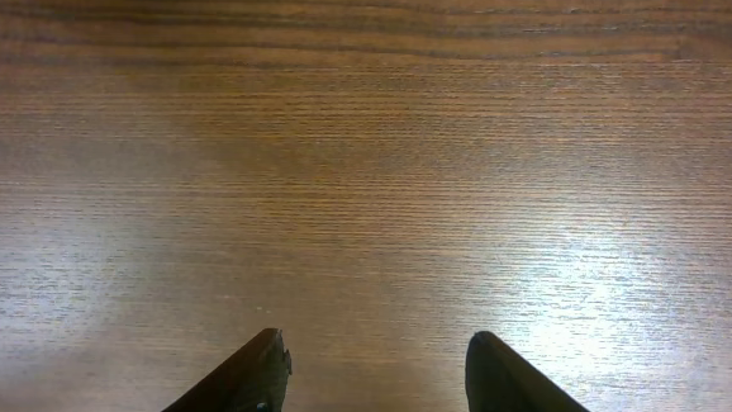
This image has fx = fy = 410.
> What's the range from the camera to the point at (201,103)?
216mm
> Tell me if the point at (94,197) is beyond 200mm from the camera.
yes
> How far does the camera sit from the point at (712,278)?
227mm
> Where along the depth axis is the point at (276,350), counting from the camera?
90mm
